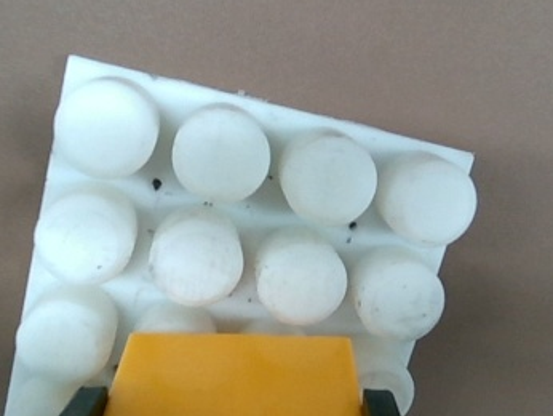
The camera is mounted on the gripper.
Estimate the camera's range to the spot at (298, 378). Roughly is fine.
6 inches
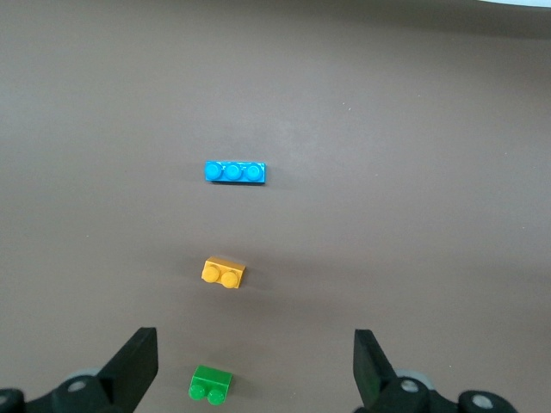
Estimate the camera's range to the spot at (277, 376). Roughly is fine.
23 inches
